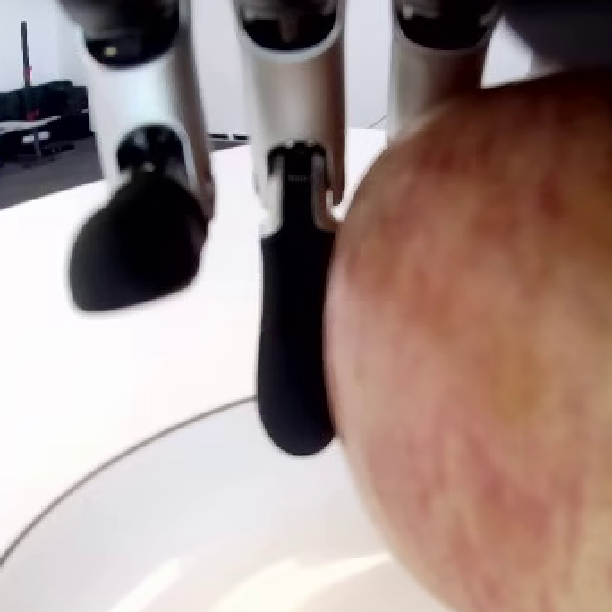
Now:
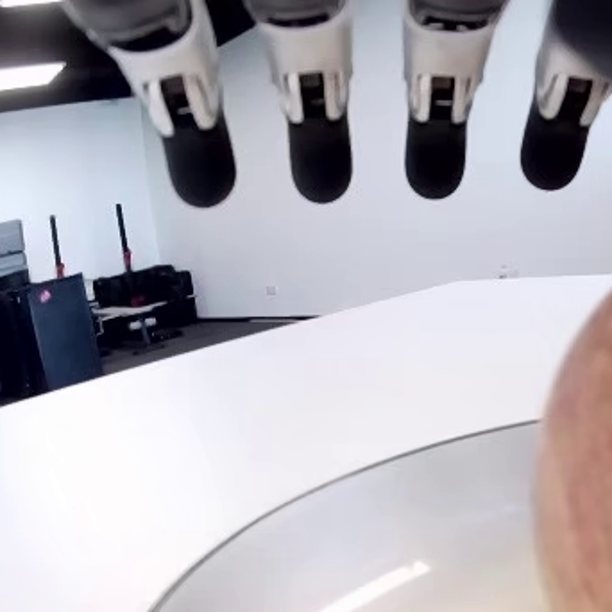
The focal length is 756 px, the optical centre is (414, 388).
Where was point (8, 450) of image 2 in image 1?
out of view
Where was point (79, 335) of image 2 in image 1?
out of view
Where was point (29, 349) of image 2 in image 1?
out of view
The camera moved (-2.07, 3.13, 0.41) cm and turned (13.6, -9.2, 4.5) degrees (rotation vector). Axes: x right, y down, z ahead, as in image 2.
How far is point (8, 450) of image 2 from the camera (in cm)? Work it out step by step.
In image 1: out of view, so can't triangulate
Depth by eye ≈ 42.9 cm
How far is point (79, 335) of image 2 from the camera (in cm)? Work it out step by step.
In image 1: out of view, so can't triangulate
Depth by eye ≈ 391.8 cm
